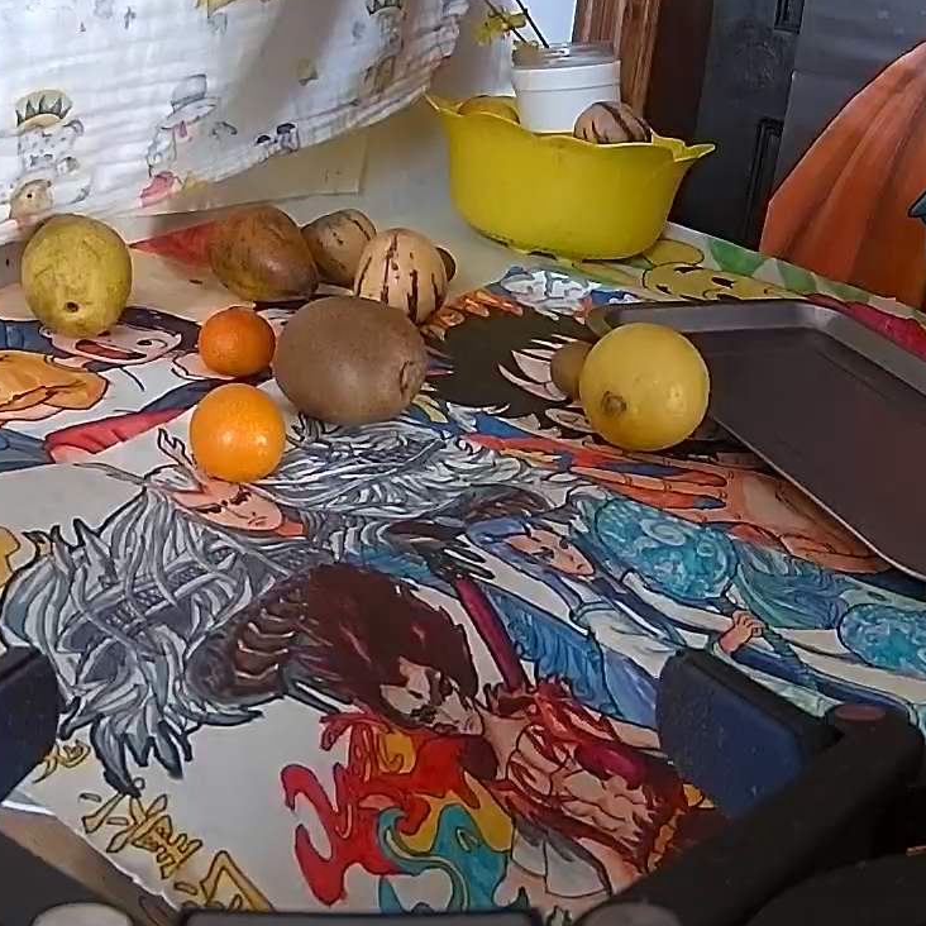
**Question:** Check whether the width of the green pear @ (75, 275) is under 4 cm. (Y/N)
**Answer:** N.

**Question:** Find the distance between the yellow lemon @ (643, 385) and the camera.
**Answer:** It's 37.1 cm away.

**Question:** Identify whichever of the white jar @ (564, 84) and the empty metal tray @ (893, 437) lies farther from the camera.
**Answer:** The white jar, it's more distant.

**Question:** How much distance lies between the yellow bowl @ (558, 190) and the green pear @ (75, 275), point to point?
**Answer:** 36.5 cm

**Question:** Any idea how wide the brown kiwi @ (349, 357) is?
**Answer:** roughly 6.1 cm

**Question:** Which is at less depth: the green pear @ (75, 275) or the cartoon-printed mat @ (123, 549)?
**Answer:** That's the cartoon-printed mat.

